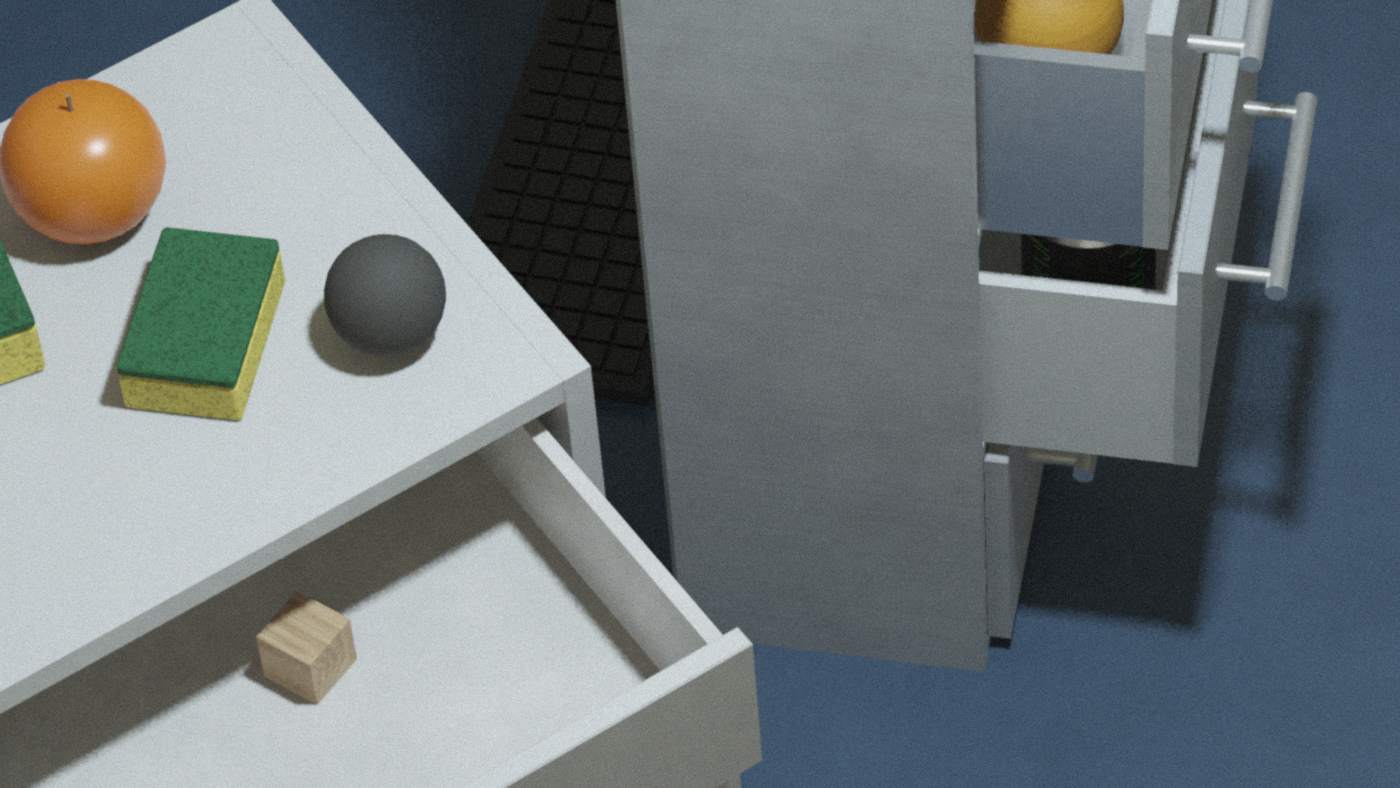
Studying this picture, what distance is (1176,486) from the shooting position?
9.137 ft

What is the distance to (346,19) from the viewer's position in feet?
9.955

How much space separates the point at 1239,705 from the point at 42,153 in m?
0.697

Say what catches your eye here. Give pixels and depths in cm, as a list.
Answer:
- ball [384, 295]: 238.2 cm
- sponge [201, 323]: 240.3 cm

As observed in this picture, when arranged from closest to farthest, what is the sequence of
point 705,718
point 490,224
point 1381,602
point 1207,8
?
1. point 705,718
2. point 1207,8
3. point 1381,602
4. point 490,224

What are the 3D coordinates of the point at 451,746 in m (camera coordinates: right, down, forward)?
(-0.115, 0.163, 2.413)

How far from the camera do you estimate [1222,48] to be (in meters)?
2.425

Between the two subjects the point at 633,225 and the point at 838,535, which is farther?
the point at 633,225

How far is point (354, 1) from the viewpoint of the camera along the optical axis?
3043mm

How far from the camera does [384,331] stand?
7.833ft

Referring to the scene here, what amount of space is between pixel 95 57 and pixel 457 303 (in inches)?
25.57

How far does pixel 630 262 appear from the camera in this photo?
2883 millimetres

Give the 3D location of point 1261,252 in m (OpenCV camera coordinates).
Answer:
(0.310, -0.078, 2.884)

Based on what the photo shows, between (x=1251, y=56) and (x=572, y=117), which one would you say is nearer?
(x=1251, y=56)

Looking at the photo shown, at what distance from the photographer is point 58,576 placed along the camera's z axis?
7.721ft

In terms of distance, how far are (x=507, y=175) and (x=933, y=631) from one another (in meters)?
0.408

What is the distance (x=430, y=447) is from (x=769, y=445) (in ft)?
0.868

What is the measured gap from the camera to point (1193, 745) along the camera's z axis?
267.9cm
